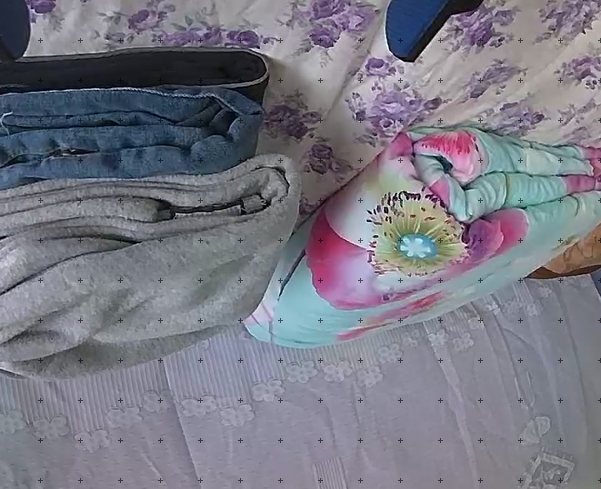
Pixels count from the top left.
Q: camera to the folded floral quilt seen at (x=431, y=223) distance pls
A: approx. 339 mm
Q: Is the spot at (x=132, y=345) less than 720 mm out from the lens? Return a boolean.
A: true
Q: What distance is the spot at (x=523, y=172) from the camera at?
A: approx. 410 mm
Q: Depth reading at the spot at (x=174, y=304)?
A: approx. 282 mm
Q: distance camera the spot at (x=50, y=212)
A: approx. 202 mm
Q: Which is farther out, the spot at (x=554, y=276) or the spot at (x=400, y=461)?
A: the spot at (x=554, y=276)
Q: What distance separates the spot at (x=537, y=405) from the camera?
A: approx. 795 mm
